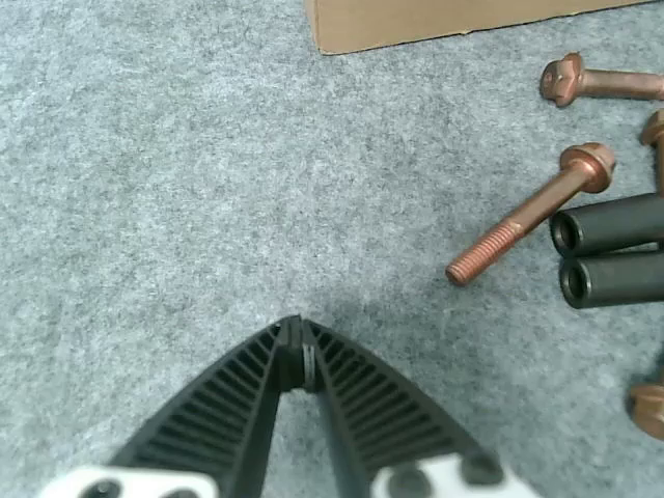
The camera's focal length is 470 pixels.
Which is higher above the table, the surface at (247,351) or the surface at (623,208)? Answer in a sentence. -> Of the surface at (247,351) and the surface at (623,208), the surface at (247,351) is higher.
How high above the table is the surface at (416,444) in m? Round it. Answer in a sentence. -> Measured up from the table, the surface at (416,444) is at 0.07 meters.
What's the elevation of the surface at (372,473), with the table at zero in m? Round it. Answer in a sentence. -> Measured up from the table, the surface at (372,473) is at 0.08 meters.
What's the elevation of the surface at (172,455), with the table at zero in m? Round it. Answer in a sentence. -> The surface at (172,455) is 0.07 meters above the table.
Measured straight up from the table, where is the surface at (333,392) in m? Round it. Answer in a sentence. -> The surface at (333,392) is 0.06 meters above the table.
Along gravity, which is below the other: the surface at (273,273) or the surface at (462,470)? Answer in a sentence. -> The one that's lower is the surface at (273,273).
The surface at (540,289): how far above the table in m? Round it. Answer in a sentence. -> Measured up from the table, the surface at (540,289) is at 0.00 meters.
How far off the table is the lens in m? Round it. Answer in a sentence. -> The lens's height over the table is 0.16 meters.
